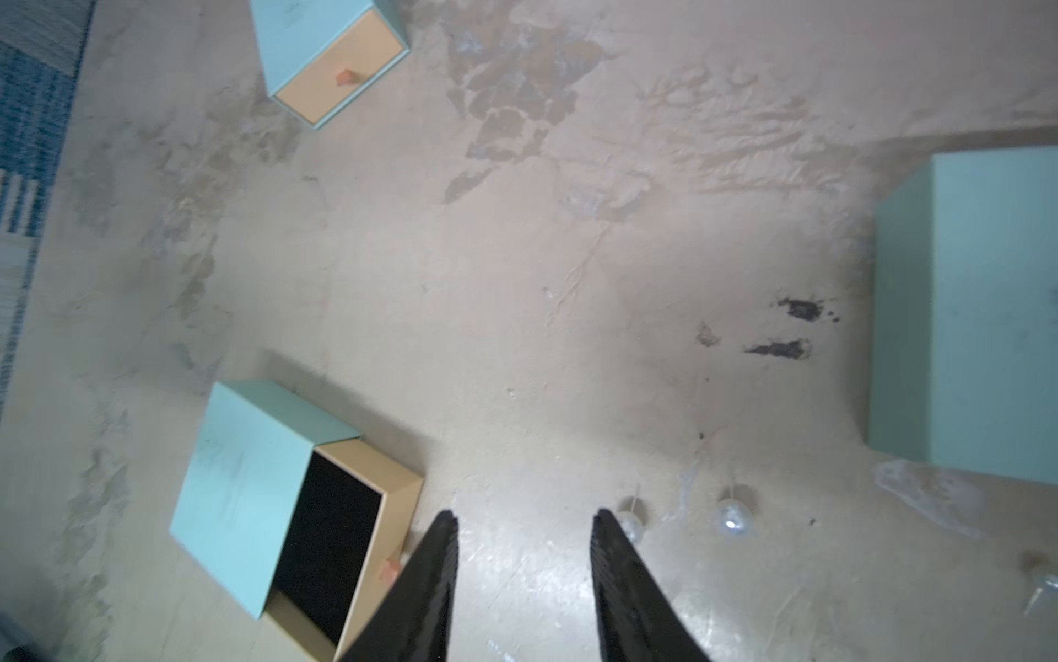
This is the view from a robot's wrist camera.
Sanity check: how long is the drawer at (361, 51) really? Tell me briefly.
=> Looks like 87 mm.
